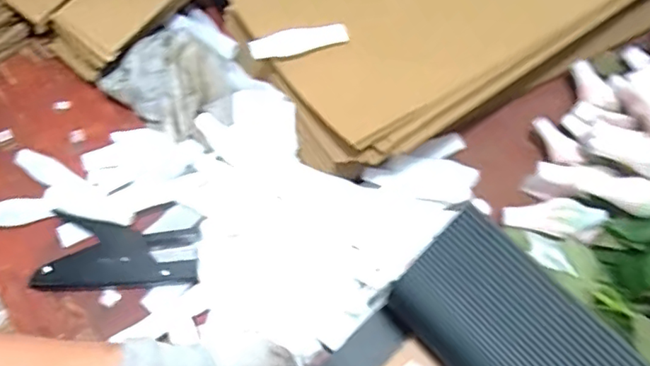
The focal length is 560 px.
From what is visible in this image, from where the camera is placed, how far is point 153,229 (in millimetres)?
534

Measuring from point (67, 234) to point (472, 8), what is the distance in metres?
0.531

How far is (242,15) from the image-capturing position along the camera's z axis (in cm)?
57.1

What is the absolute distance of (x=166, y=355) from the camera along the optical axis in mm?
298

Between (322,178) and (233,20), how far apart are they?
193 millimetres

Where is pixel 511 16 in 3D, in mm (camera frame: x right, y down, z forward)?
(236, -210, 716)

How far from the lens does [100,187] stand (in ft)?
1.809

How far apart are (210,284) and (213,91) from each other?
0.197 meters

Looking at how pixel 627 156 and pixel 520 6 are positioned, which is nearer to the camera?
pixel 627 156

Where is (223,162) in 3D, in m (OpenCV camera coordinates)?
(-0.097, -0.020, 0.535)

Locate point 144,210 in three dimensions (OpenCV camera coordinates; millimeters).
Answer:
(-173, 26, 535)

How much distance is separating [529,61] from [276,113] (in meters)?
0.232

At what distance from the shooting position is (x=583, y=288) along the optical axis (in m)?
0.455

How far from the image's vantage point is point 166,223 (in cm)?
53.6

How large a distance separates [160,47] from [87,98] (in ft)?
0.353

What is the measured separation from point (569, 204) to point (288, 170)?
25.0cm

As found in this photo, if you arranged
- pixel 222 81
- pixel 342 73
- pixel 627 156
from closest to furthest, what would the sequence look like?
1. pixel 627 156
2. pixel 222 81
3. pixel 342 73

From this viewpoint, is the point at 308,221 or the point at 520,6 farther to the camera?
the point at 520,6

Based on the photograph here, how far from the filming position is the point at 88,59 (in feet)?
1.882

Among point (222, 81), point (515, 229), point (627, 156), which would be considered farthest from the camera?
point (222, 81)

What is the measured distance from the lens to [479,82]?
0.489 metres

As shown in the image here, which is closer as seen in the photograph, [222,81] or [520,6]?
[222,81]

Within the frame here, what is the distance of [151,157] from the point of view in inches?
21.37
